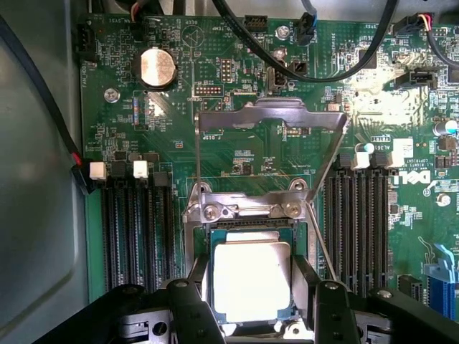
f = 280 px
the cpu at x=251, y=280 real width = 3.9cm.
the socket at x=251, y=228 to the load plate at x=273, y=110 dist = 7.0cm.
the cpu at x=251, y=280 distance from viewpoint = 14.0cm.
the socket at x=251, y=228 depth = 15.1cm.
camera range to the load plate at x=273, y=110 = 10.7cm.
